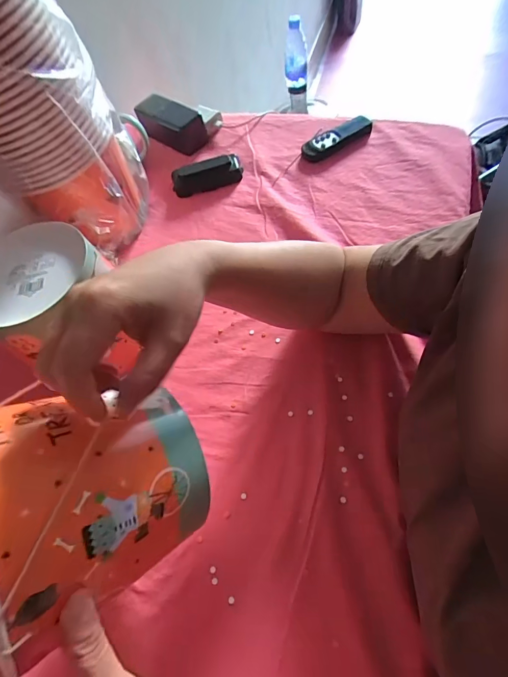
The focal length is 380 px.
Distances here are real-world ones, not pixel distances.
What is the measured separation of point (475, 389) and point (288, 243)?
19.3cm

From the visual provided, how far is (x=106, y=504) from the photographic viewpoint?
220 mm

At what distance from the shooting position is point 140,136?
0.588 m

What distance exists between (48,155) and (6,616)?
1.351ft

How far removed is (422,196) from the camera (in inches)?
20.47

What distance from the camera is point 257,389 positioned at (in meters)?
0.417

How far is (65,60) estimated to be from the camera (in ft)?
1.250

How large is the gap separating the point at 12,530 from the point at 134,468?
68 mm

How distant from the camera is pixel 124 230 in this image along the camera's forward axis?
516mm

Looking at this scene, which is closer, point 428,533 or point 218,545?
point 428,533

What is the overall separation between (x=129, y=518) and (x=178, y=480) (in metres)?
0.039

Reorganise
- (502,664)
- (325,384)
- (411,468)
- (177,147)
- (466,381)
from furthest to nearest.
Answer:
(177,147)
(325,384)
(411,468)
(466,381)
(502,664)

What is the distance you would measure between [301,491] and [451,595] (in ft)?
0.468

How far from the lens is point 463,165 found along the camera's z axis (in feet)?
1.742

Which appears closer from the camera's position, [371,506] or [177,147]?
[371,506]

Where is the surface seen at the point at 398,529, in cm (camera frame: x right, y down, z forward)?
(12.5, 16.6, 32.8)

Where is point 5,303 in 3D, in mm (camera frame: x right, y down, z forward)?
(-239, -34, 365)

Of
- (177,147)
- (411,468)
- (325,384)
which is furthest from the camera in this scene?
(177,147)

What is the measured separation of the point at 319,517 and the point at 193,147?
2.033 ft

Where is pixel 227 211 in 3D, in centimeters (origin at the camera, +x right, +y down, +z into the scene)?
(-3.9, -18.6, 55.4)

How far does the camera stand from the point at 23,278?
0.381m

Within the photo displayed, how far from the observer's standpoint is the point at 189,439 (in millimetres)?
272

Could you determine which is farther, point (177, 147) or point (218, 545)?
point (177, 147)
